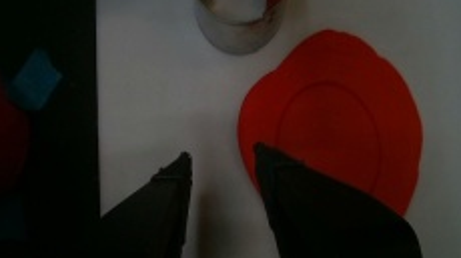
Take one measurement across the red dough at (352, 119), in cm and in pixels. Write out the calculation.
Actual span ≈ 9.5 cm
Edges: (245, 96), (421, 134)
Span in the image = √((421 − 245)² + (134 − 96)²) = 180 px
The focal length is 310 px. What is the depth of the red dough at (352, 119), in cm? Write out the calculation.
Distance = focal length × actual span / span in the image = 310 × 9.5 / 180 = 16.4 cm
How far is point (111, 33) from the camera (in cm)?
19.3
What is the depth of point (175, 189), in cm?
10.7
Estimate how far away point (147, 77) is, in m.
0.187
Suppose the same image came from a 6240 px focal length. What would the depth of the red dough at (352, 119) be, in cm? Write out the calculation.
Distance = focal length × actual span / span in the image = 6240 × 9.5 / 180 = 329.3 cm
